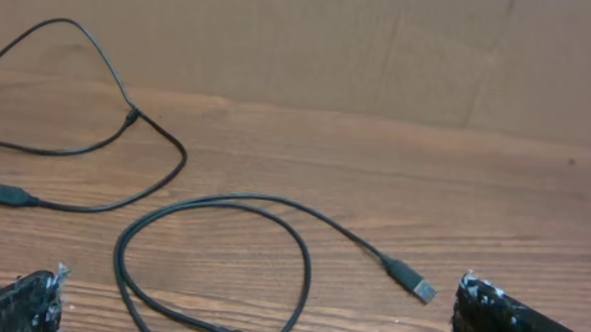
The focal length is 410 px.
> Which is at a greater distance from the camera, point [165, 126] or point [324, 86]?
point [324, 86]
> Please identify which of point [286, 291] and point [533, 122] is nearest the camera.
point [286, 291]
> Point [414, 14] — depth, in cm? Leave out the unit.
56.7
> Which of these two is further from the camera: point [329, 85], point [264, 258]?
point [329, 85]
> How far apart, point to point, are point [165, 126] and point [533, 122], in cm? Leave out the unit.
55.6
